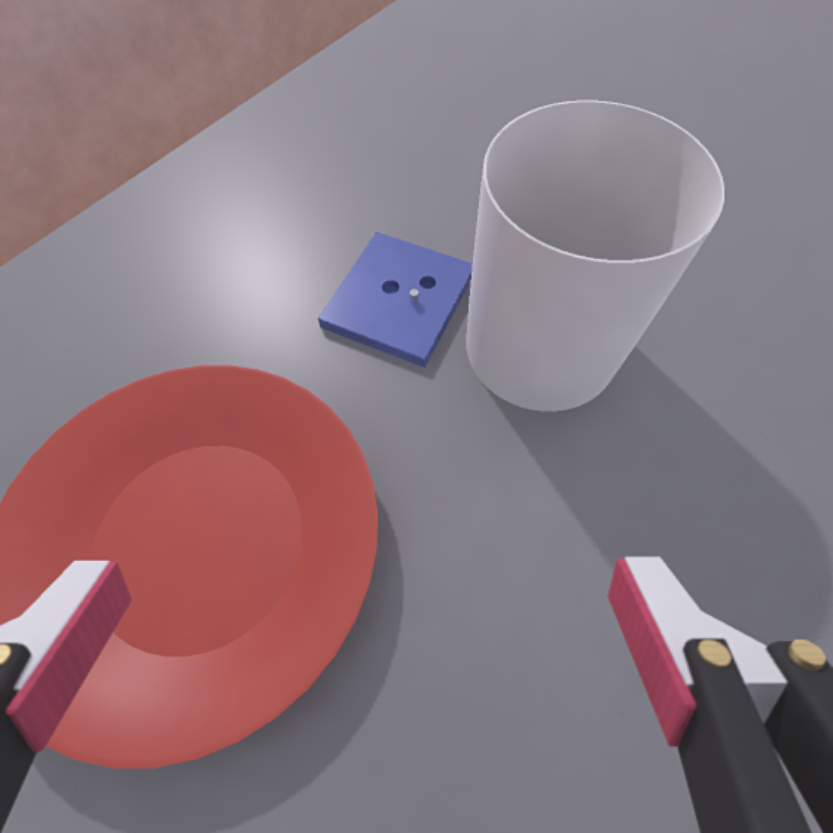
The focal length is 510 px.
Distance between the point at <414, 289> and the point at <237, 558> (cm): 18.6
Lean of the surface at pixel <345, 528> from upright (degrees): 59
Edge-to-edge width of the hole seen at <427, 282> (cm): 1.1
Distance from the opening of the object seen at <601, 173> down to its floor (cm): 12.0
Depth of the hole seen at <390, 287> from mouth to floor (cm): 0.6
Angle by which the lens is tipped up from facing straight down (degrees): 27
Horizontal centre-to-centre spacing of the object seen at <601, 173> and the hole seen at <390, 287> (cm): 10.3
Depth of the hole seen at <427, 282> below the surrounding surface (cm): 0.6
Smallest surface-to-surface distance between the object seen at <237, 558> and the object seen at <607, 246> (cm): 8.5
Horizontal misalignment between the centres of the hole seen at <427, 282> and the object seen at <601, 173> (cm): 8.3
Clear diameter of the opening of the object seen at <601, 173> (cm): 9.5
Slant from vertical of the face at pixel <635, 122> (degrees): 0
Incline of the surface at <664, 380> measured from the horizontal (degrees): 0
